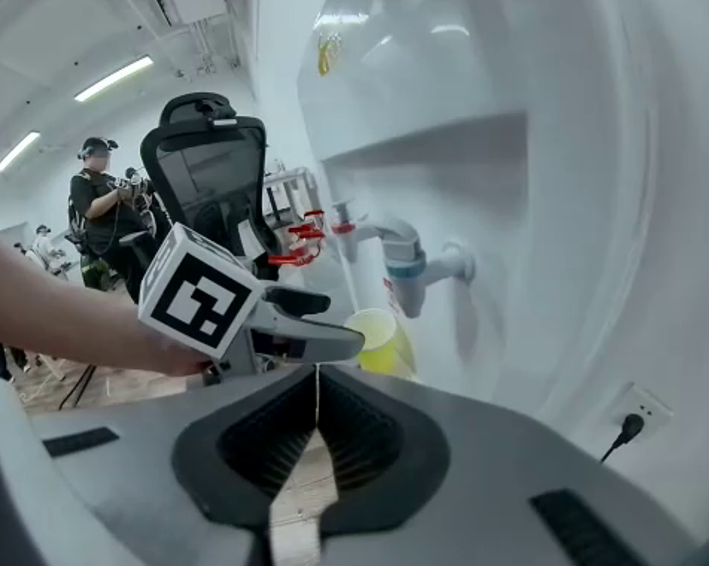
Hey, which is nearer the camera, the spot at pixel x=466, y=246 or the spot at pixel x=164, y=78?
[A] the spot at pixel x=164, y=78 [B] the spot at pixel x=466, y=246
B

How far is the spot at pixel x=466, y=246 located from the spot at pixel x=175, y=370?
[A] 66.0 centimeters [B] 24.4 centimeters [C] 14.9 centimeters [D] 40.2 centimeters
B

From this vantage point, how far off is the spot at pixel x=282, y=51?
[A] 84.4 centimeters [B] 155.3 centimeters [C] 525.9 centimeters [D] 285.8 centimeters
A

Camera distance of the spot at pixel x=242, y=96?
[A] 235.2 centimeters [B] 401.0 centimeters
A

Please report the distance between the lens and the spot at pixel x=175, y=370.
[A] 4.5 centimeters [B] 2.4 centimeters [C] 15.9 centimeters [D] 8.5 centimeters
C

Compute the depth of the spot at pixel x=498, y=259 in camera coordinates.
[A] 5.1 centimeters [B] 10.2 centimeters
B

